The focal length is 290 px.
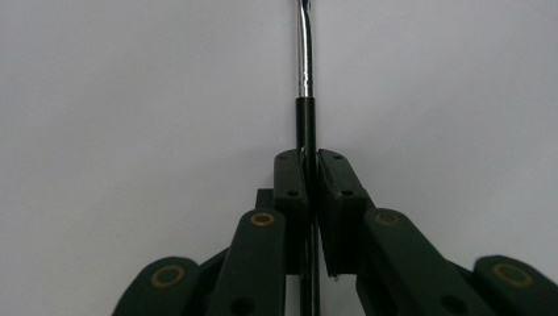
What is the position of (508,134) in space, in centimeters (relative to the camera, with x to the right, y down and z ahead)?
(9.0, -0.9, 11.1)

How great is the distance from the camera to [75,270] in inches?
4.30

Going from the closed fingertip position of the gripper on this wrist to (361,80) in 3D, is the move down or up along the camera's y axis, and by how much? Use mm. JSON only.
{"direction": "up", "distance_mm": 38}

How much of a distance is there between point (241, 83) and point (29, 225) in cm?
10.0

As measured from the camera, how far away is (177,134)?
0.112 metres

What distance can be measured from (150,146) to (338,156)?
7.3 cm

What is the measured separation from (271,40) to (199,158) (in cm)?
5.5

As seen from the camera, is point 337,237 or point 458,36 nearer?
point 337,237

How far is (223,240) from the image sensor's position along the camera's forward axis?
0.110m

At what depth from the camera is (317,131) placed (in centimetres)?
10.9

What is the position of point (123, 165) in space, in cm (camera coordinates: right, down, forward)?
(-6.2, 0.3, 11.2)

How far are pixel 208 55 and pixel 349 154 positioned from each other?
68 millimetres

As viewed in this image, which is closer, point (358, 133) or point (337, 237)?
point (337, 237)

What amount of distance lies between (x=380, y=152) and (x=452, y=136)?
2.9cm

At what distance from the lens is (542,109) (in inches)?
4.40

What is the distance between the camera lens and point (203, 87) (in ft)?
0.373

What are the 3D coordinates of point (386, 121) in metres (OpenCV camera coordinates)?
(0.042, -0.014, 0.112)

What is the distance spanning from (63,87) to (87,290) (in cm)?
8.0

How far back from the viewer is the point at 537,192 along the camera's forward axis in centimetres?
11.0

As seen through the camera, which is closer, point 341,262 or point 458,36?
point 341,262

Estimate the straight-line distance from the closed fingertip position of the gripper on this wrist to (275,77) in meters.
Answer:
0.041

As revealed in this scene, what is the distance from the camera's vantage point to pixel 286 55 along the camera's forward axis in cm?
11.4

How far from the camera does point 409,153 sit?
0.111 m

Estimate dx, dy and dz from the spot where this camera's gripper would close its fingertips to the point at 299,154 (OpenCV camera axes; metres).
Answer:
(-0.003, -0.009, -0.020)

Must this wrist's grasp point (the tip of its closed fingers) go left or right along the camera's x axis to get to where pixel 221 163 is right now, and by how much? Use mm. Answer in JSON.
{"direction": "left", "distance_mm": 32}
